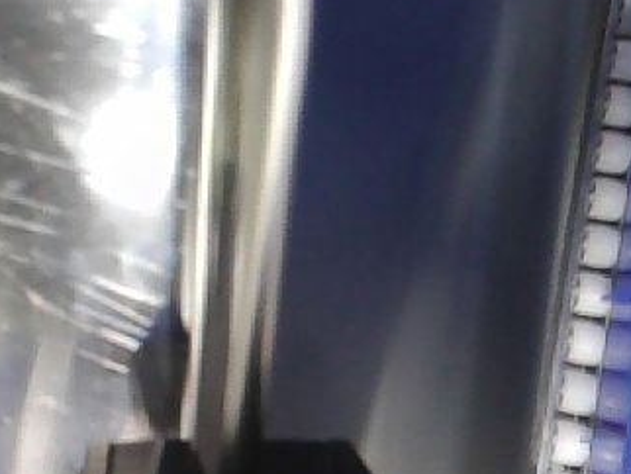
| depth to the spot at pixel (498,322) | 23.0cm |
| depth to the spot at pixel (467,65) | 24.3cm |
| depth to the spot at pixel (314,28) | 24.0cm |
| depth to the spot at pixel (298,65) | 22.1cm |
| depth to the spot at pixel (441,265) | 23.4cm |
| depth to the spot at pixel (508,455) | 22.7cm |
